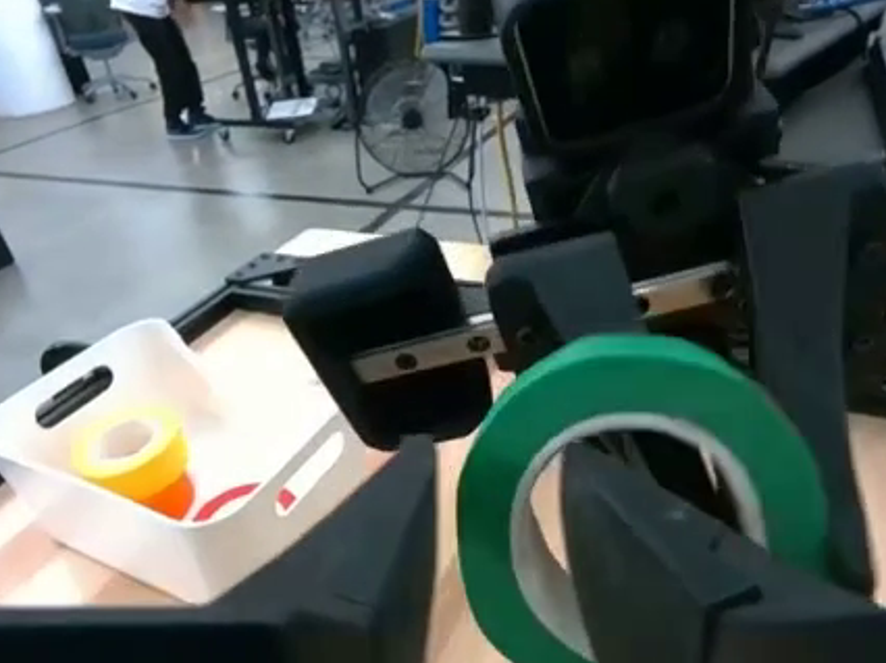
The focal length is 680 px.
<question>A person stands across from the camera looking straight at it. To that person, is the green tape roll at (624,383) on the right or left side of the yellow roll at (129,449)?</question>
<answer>Left</answer>
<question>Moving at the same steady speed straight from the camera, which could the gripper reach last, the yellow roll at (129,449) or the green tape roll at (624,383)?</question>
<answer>The yellow roll</answer>
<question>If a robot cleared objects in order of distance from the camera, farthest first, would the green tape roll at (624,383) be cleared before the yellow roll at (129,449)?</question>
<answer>No</answer>
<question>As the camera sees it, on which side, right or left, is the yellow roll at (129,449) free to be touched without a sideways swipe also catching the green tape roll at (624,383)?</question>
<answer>Left</answer>
